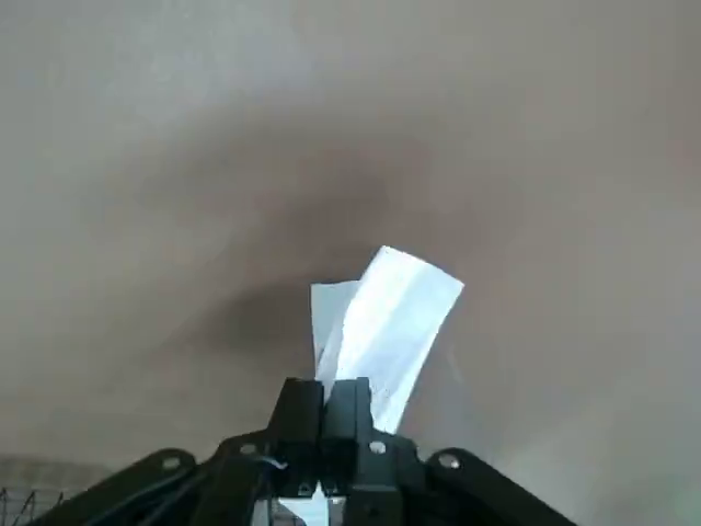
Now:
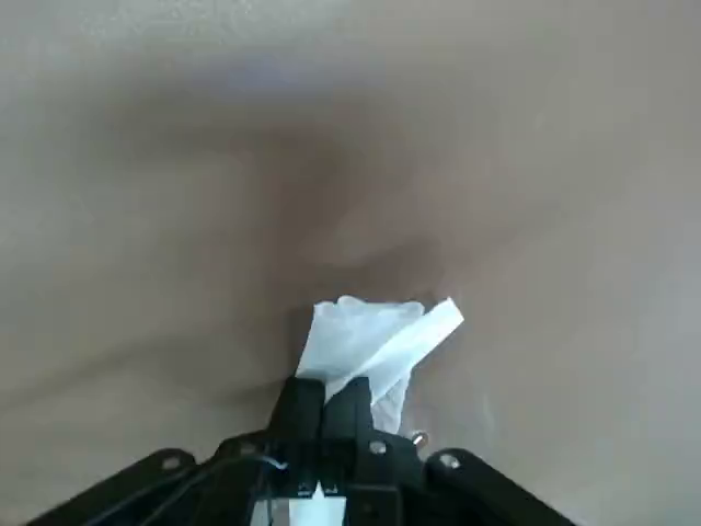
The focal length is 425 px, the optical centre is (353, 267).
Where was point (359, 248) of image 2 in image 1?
[336, 239]
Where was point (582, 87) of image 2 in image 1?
[480, 115]
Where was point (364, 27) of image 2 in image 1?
[323, 93]
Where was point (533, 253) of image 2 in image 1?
[467, 235]
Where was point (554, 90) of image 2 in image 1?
[460, 119]
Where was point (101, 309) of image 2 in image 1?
[161, 294]
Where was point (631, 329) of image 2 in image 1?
[559, 291]
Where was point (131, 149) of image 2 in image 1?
[179, 183]
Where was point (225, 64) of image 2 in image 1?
[236, 124]
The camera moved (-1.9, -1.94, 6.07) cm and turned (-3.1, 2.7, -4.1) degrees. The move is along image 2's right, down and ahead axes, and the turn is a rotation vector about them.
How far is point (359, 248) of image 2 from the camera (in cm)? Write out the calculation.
In image 1: (336, 239)
Lens distortion: small
Without the rotation = (336, 239) rotated by (3.1, -2.7, 4.1) degrees = (319, 214)
Disparity in x = 319 - 359 = -40 px
Pixels from centre = 319 - 353 = -34 px
Depth = (focal length * move right - pixels from centre * move ahead) / disparity = (425 * (-1.9) - (-34) * 6.07) / (-40) = (-807.5 - (-206.38)) / (-40) = -601.12 / (-40) = 15.0 cm
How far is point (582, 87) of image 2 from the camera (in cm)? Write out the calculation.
In image 1: (480, 115)
Lens distortion: small
Without the rotation = (480, 115) rotated by (3.1, -2.7, 4.1) degrees = (472, 100)
Disparity in x = 472 - 582 = -110 px
Pixels from centre = 472 - 353 = 119 px
Depth = (focal length * move right - pixels from centre * move ahead) / disparity = (425 * (-1.9) - 119 * 6.07) / (-110) = (-807.5 - 722.33) / (-110) = -1529.83 / (-110) = 13.9 cm
